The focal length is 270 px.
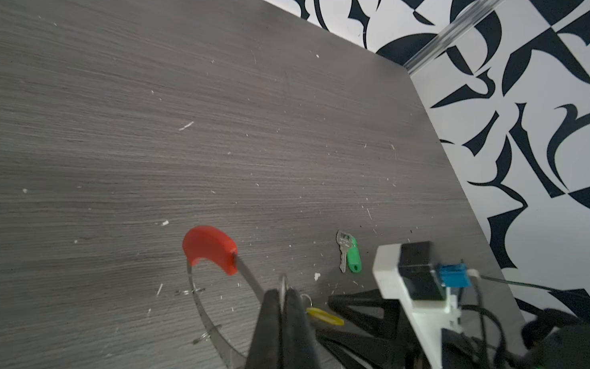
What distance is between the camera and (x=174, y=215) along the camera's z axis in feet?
0.92

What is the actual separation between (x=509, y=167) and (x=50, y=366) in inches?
34.09

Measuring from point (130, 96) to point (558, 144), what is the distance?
0.83 metres

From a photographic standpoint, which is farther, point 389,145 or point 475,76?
point 475,76

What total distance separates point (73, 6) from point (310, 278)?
42.9 cm

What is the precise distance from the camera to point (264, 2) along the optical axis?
20.95 inches

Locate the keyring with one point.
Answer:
[210,250]

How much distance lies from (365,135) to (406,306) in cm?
38.2

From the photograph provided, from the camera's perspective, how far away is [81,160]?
0.806 feet

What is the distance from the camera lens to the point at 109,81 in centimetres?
28.6

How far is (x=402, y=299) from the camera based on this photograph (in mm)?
219

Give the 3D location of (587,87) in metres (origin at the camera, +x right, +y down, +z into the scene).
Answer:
(0.607, -0.191, 0.575)

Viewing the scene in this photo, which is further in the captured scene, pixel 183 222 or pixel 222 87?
pixel 222 87

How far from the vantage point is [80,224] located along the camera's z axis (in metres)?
0.23

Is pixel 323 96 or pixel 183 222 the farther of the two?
pixel 323 96

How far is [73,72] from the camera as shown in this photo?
0.27 metres

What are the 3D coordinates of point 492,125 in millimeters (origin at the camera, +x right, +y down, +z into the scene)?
(507, -146, 710)

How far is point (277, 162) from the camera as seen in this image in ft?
1.27
